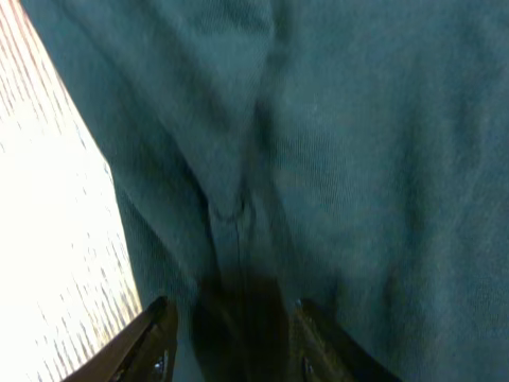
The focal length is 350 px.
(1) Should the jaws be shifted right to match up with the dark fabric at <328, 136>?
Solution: Yep
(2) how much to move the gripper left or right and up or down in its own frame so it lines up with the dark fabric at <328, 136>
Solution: Shift 33mm right and 38mm up.
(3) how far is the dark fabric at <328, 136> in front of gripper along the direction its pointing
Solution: 46mm more.
